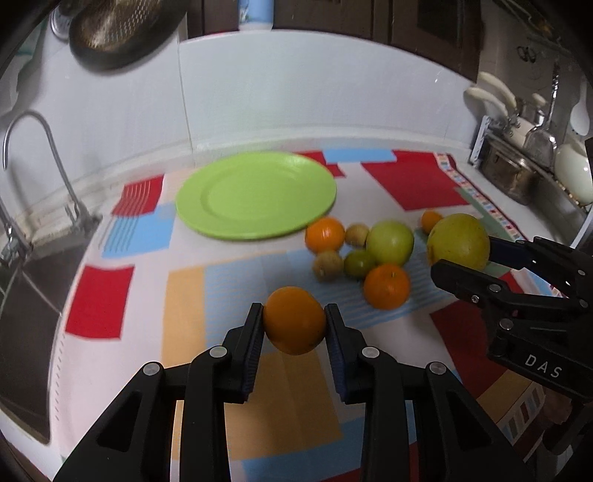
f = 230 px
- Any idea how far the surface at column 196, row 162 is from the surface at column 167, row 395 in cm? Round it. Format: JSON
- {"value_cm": 39}
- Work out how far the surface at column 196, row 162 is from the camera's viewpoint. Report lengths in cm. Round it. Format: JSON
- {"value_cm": 36}
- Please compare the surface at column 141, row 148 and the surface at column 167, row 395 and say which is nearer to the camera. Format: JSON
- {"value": "surface at column 167, row 395"}
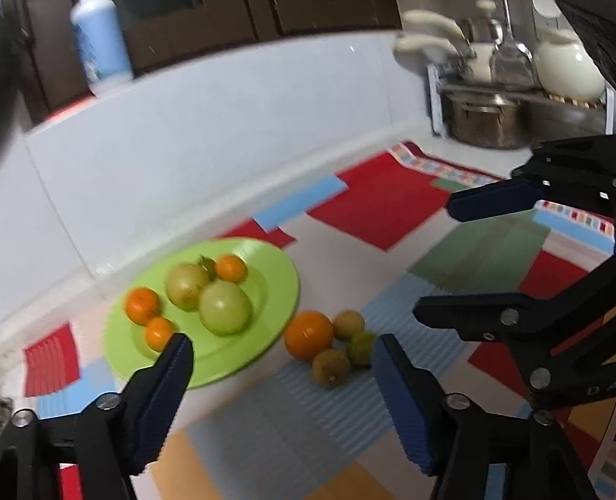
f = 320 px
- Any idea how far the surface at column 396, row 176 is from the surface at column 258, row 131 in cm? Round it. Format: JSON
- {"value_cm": 23}
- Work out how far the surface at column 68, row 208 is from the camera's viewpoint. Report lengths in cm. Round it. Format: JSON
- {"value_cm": 30}
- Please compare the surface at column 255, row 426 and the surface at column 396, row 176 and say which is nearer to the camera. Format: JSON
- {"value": "surface at column 255, row 426"}
